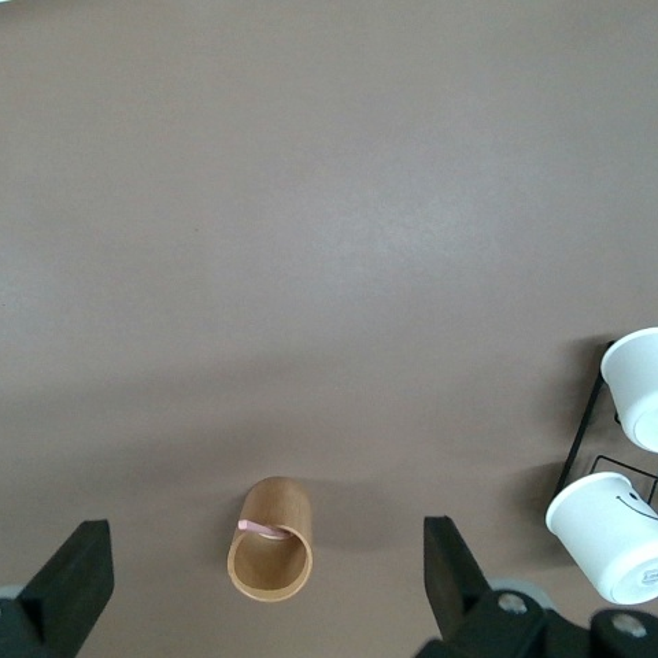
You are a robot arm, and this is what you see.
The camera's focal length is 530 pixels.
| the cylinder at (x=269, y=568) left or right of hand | left |
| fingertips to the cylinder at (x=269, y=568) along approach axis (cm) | 37.4 |
